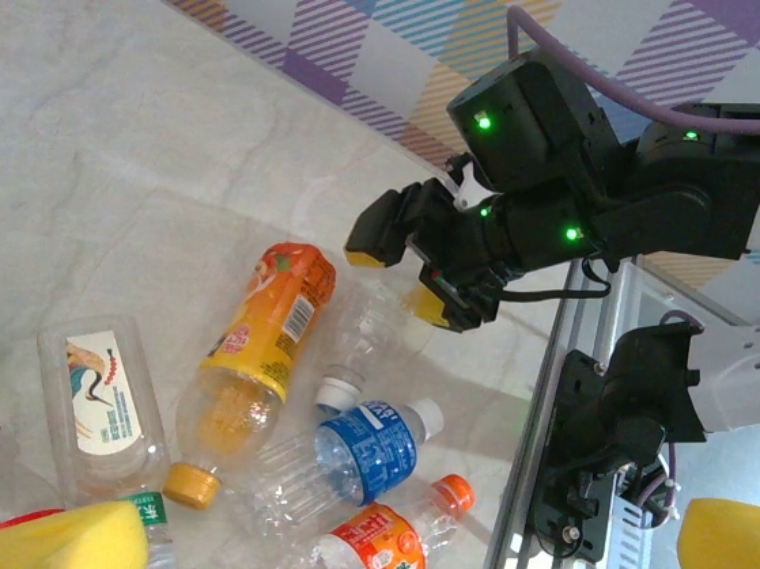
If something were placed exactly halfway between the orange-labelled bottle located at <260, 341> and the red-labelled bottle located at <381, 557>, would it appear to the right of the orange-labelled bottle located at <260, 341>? yes
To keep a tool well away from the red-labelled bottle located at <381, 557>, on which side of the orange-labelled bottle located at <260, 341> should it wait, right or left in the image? left
